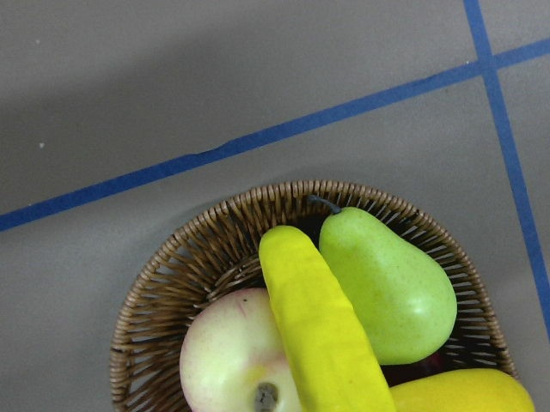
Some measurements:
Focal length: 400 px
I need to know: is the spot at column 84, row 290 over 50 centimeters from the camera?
No.

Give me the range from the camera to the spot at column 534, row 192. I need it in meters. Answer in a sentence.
In camera coordinates, the spot at column 534, row 192 has a depth of 0.274 meters.

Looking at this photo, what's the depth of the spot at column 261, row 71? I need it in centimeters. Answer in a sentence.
The spot at column 261, row 71 lies at roughly 25.4 centimeters from the camera.

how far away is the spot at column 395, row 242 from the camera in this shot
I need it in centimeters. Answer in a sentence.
Measured from the camera, the spot at column 395, row 242 is 21.1 centimeters away.

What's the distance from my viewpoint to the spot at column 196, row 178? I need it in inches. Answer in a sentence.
The range from the camera to the spot at column 196, row 178 is 10.2 inches.

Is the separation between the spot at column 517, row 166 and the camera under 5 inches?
No.

